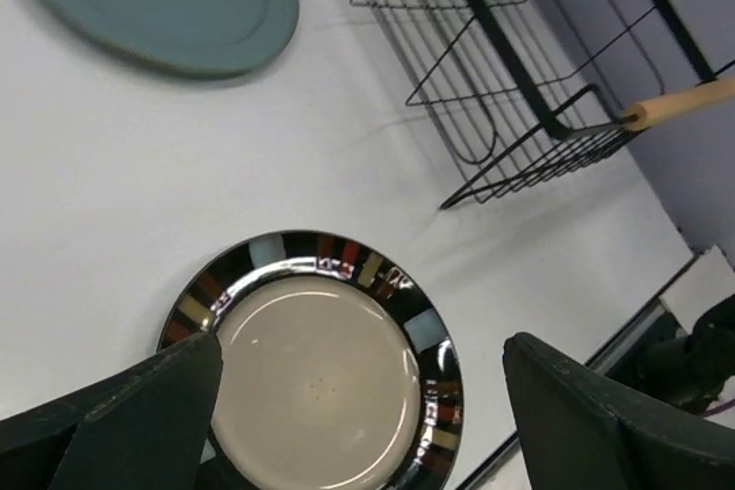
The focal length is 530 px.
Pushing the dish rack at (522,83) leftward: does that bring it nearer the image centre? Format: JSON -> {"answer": "yes"}
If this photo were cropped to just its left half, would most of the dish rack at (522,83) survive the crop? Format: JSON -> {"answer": "no"}
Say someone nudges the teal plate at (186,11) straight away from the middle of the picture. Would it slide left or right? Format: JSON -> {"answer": "left"}
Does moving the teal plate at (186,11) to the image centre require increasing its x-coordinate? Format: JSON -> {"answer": "yes"}
